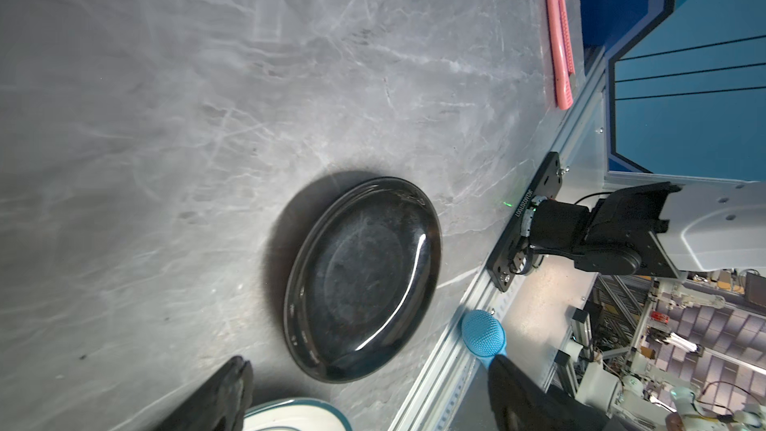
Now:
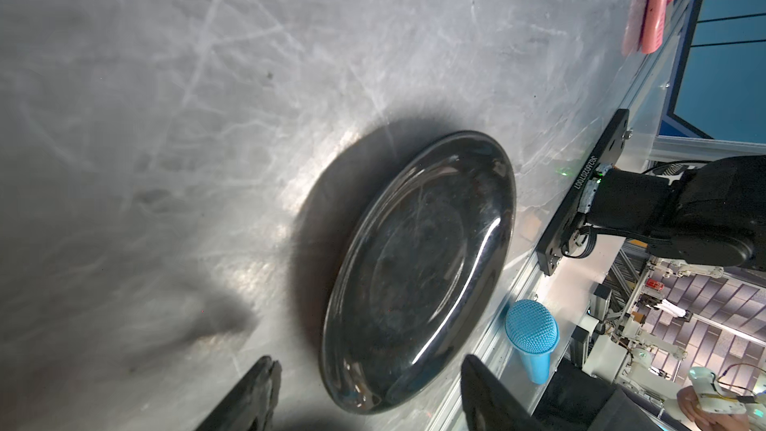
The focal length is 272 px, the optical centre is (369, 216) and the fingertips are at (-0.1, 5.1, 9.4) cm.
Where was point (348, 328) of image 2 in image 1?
[308, 312]
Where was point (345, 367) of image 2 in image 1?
[305, 341]
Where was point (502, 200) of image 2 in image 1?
[429, 225]
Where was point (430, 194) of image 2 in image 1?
[369, 218]
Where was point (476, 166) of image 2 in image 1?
[403, 200]
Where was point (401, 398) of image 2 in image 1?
[356, 375]
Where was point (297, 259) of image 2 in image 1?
[270, 257]
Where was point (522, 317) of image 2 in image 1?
[472, 324]
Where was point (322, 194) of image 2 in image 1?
[288, 216]
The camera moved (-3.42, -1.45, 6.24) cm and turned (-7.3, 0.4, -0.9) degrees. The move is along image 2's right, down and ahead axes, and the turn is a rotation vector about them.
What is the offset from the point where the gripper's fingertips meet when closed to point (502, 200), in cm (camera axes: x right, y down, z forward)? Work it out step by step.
Same point in image 1: (429, 225)
Lens distortion: small
With the camera's turn undone = (429, 225) rotated by (7.3, -0.4, 0.9) degrees = (427, 191)
Shift in x = 427 − 502 = -75 px
Pixels from centre = 427 − 369 = 58 px
Depth = (focal length × move right − pixels from centre × move ahead) ÷ shift = (272 × (-3.42) − 58 × 6.24) ÷ (-75) = (-930.24 − 361.92) ÷ (-75) = -1292.16 ÷ (-75) = 17.2 cm
Right of the camera = (x − centre x) × depth ÷ focal length = (502 − 369) × 17.2 ÷ 272 = 8.4 cm
Down from the camera = (y − centre y) × depth ÷ focal length = (200 − 216) × 17.2 ÷ 272 = -1.0 cm
From the fingertips = (right, down, depth) − fingertips = (8.4, -1.0, 17.2) − (-0.1, 5.1, 9.4) = (8.5, -6.1, 7.8) cm
Would the fingertips close on that exact spot? no
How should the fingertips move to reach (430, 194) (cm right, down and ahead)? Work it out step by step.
Same point in image 1: (369, 218)
Lens distortion: small
With the camera's turn undone = (369, 218) rotated by (7.3, -0.4, 0.9) degrees = (367, 183)
Shift in x = 367 − 430 = -63 px
Pixels from centre = 367 − 369 = -2 px
Depth = (focal length × move right − pixels from centre × move ahead) ÷ shift = (272 × (-3.42) − (-2) × 6.24) ÷ (-63) = (-930.24 − (-12.48)) ÷ (-63) = -917.76 ÷ (-63) = 14.6 cm
Right of the camera = (x − centre x) × depth ÷ focal length = (430 − 369) × 14.6 ÷ 272 = 3.3 cm
Down from the camera = (y − centre y) × depth ÷ focal length = (194 − 216) × 14.6 ÷ 272 = -1.2 cm
From the fingertips = (right, down, depth) − fingertips = (3.3, -1.2, 14.6) − (-0.1, 5.1, 9.4) = (3.4, -6.3, 5.2) cm
Would the fingertips close on that exact spot? no
